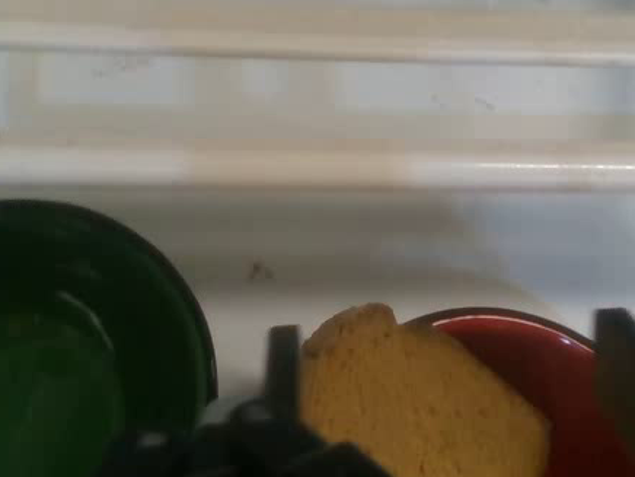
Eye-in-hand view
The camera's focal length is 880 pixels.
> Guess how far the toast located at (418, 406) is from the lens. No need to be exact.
Around 33 cm.
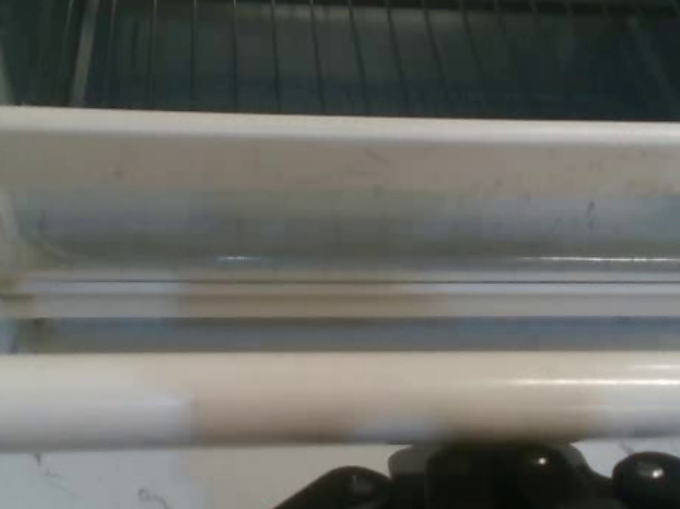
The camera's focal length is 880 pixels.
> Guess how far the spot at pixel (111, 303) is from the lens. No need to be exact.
Around 37 cm.
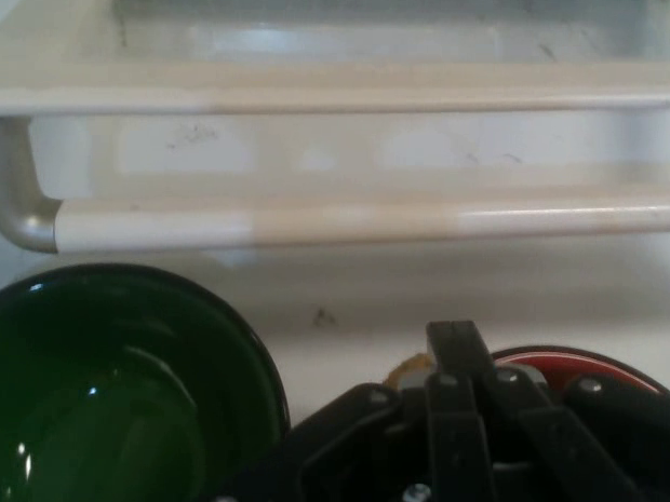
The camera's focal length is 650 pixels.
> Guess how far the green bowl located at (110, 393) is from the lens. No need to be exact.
Around 30 cm.
